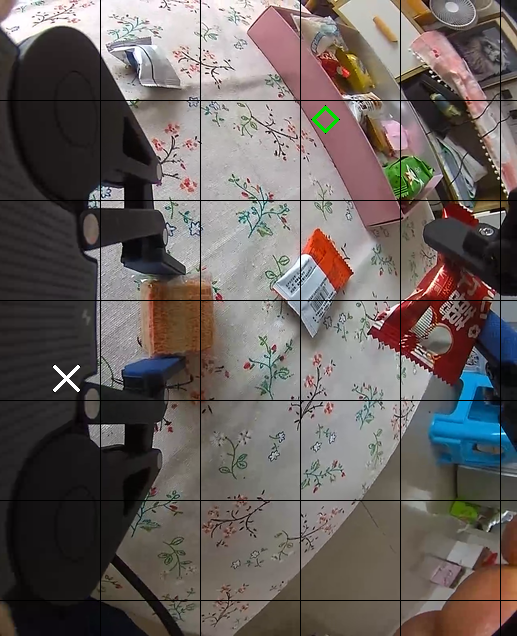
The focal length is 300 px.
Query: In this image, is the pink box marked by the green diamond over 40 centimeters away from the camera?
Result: nope
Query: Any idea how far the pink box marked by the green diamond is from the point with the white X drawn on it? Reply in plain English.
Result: My estimate is 27 centimeters.
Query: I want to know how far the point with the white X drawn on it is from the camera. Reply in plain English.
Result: Close to 5 centimeters.
